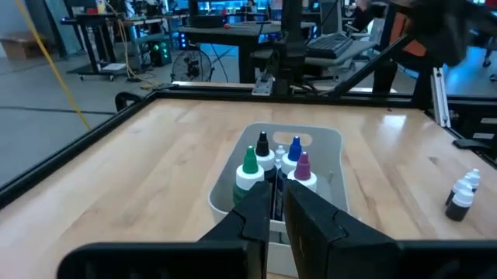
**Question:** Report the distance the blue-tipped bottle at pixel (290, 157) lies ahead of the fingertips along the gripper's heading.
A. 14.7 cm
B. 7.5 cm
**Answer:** A.

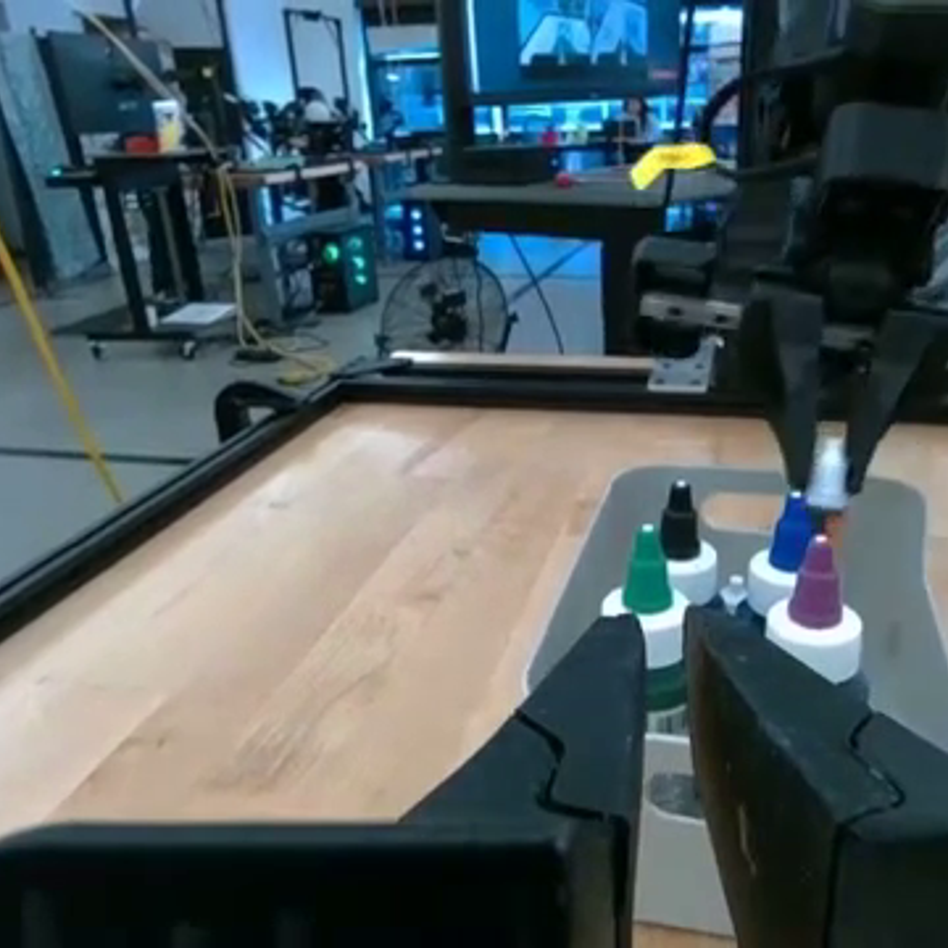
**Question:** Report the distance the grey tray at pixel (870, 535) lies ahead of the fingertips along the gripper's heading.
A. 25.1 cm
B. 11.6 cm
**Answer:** A.

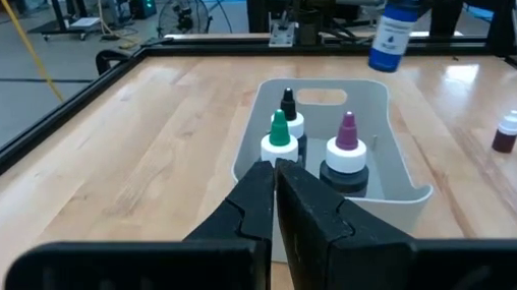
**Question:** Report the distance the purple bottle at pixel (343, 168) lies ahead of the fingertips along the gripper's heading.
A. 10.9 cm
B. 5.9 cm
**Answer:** A.

